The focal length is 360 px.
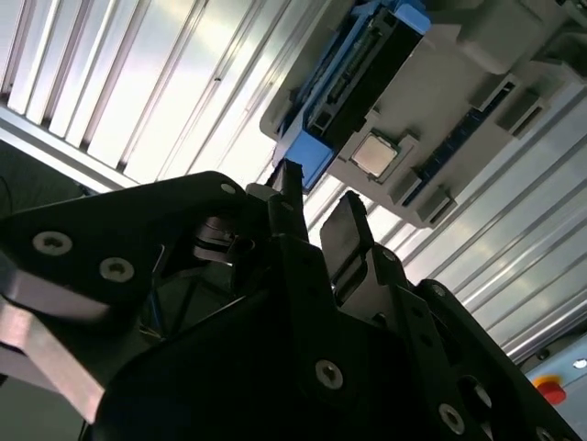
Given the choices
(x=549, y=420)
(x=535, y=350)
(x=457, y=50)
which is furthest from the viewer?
(x=535, y=350)

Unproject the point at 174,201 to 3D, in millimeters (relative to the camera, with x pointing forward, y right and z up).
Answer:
(97, -31, 4)

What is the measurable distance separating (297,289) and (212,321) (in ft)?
0.066

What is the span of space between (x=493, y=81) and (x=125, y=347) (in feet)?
1.124

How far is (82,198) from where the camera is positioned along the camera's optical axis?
8.3cm

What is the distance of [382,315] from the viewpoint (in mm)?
103

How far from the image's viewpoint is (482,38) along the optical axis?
0.177m

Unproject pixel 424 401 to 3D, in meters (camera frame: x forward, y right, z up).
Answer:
(0.071, 0.026, -0.036)

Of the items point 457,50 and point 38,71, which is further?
point 38,71

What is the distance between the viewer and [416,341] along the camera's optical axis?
86 millimetres

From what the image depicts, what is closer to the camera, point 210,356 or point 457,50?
point 210,356

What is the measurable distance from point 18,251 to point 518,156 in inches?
15.95

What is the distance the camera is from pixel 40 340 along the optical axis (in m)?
0.066

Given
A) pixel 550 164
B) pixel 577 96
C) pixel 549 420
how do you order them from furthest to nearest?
pixel 550 164
pixel 577 96
pixel 549 420

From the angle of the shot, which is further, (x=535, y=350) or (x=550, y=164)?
(x=535, y=350)

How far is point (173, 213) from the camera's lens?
0.093 metres

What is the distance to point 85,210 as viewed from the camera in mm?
81

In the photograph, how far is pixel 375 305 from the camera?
0.353ft

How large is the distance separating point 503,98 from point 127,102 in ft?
1.091

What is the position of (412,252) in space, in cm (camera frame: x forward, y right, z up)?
(41.6, 13.7, -3.9)

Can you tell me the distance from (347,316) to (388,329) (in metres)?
0.012

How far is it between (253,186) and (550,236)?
1.326ft

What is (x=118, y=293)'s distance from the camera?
6.7 centimetres
